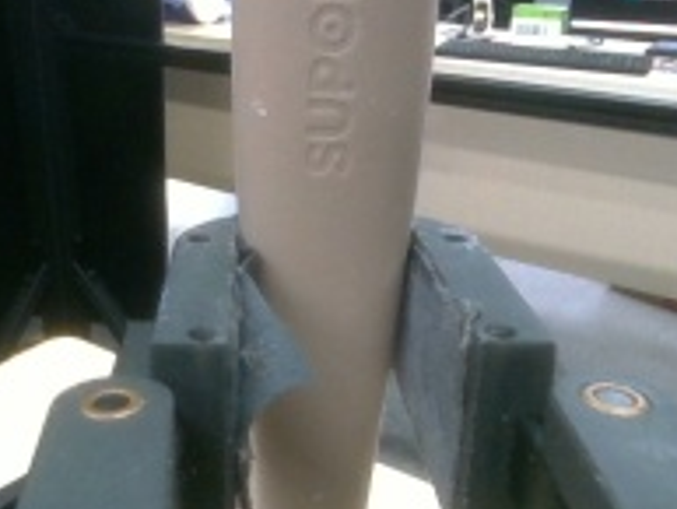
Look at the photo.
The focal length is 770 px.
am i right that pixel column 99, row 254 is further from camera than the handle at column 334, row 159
yep
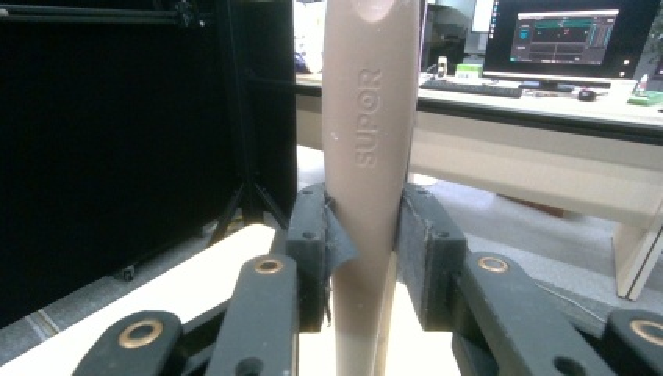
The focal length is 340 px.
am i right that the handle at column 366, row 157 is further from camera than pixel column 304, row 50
nope
